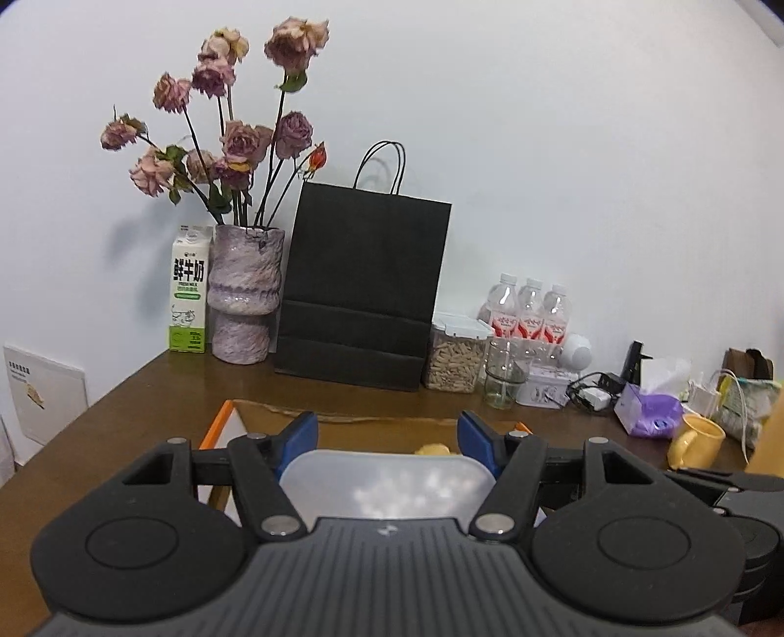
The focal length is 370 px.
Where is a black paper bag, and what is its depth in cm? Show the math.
Pixel: (366, 253)
Endpoints: (344, 382), (376, 192)
Apparent span = √((376 - 344)² + (382 - 192)²) = 193 px
Actual span ≈ 33.1 cm
Depth = focal length × actual span / apparent span = 370 × 33.1 / 193 = 63.5 cm
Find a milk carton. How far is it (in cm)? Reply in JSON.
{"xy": [191, 244], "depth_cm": 58.5}
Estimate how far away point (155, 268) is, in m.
0.681
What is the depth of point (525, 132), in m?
0.657
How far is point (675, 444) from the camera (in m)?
0.433
